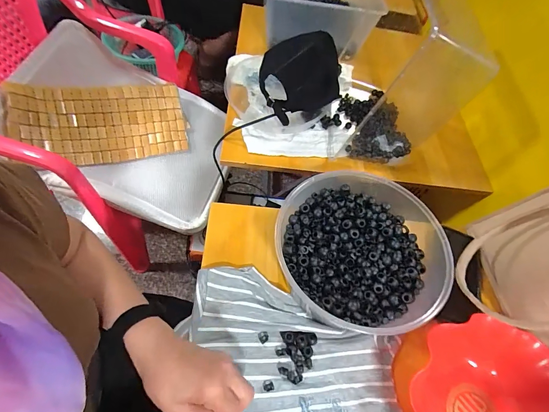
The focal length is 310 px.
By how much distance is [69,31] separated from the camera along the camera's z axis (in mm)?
768

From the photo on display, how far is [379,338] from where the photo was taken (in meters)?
0.425

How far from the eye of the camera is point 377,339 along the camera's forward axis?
1.391 ft

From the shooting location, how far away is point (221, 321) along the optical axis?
0.410 meters

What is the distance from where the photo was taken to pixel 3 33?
0.684 metres

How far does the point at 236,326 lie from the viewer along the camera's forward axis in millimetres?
409

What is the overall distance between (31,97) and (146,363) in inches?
26.56

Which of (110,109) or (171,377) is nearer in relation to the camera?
(171,377)

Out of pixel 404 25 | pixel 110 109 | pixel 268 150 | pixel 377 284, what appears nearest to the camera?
pixel 377 284

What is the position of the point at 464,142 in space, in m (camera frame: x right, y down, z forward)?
(0.487, -0.163, 0.788)

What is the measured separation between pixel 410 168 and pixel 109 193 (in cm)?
66.2

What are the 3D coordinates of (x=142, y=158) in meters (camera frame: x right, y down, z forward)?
(-0.329, -0.119, 0.768)

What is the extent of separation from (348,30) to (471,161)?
458 millimetres

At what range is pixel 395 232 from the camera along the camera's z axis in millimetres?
449

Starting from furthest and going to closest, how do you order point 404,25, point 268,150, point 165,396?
point 404,25 > point 268,150 > point 165,396

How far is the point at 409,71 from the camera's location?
890mm

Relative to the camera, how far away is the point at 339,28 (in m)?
0.759

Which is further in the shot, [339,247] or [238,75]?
[238,75]

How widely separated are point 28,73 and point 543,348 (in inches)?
44.81

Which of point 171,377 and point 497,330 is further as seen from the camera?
point 497,330

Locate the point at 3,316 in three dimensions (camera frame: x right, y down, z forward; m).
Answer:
(-0.172, 0.070, 0.196)

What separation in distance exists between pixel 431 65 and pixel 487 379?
772 millimetres

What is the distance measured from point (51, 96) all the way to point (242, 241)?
59.6 cm
